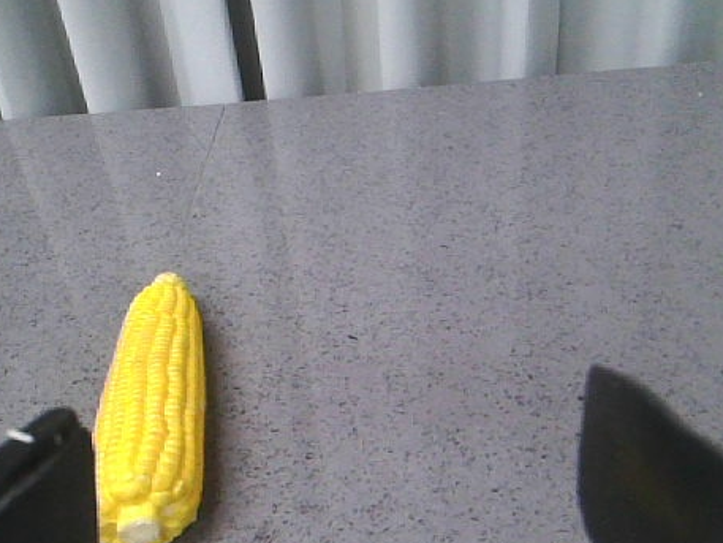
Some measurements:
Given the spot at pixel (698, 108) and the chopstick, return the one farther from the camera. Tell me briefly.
I can't spot any chopstick.
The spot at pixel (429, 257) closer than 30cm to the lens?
No
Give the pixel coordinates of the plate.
I can't find the plate in this picture.
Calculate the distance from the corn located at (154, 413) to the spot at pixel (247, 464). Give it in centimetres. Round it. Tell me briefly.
Best guess: 6cm.
